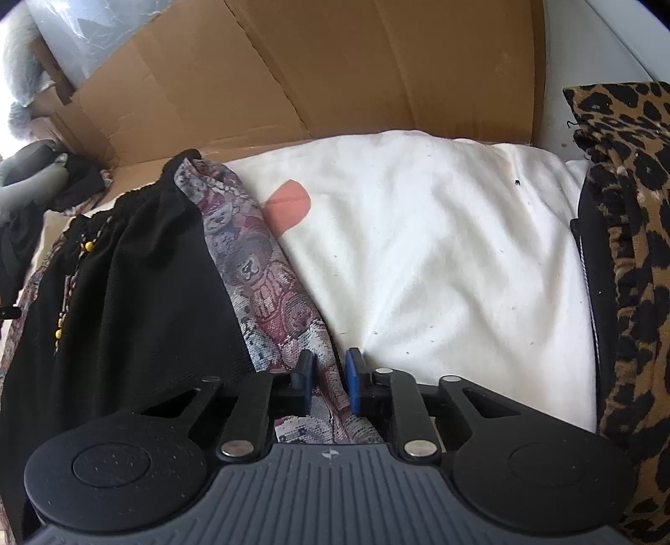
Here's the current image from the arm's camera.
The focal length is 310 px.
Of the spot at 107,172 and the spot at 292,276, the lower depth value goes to the spot at 292,276.
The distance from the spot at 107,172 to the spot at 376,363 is 72.1 centimetres.
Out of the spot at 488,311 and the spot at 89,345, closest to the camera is the spot at 488,311.
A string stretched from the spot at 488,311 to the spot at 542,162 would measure 13.6 centimetres.
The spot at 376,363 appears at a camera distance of 14.6 centimetres.
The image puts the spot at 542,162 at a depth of 17.8 centimetres.
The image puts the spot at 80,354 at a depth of 19.6 centimetres.
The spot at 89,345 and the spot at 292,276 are 19.5 centimetres apart.
